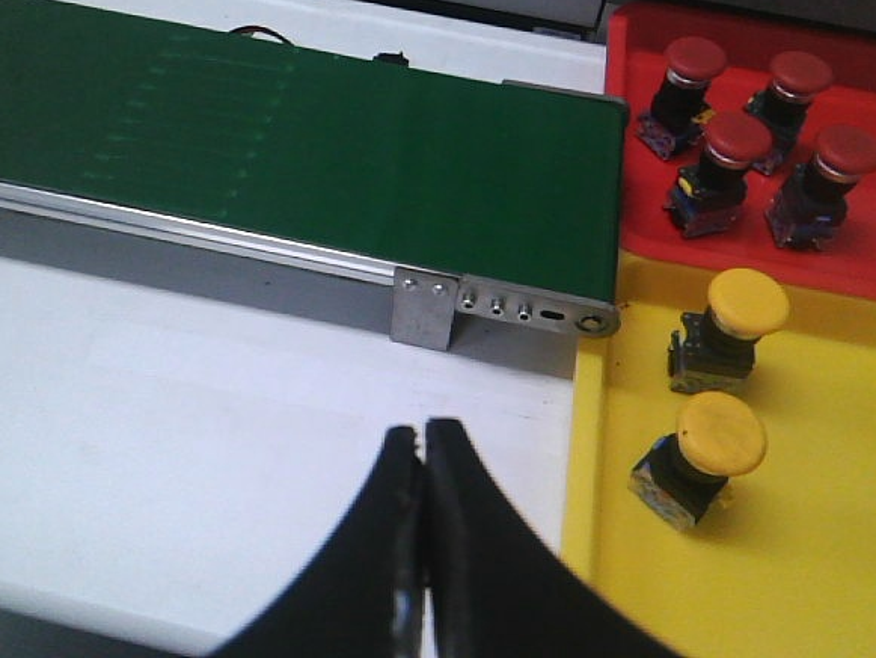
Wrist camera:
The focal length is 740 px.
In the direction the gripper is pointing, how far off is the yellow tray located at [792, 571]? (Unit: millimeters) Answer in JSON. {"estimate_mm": 193}
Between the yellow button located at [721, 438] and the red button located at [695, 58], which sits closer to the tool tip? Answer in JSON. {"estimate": "yellow button"}
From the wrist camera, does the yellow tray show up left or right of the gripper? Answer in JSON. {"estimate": "right"}
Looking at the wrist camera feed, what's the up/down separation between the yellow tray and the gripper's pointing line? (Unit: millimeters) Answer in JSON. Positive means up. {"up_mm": -188}
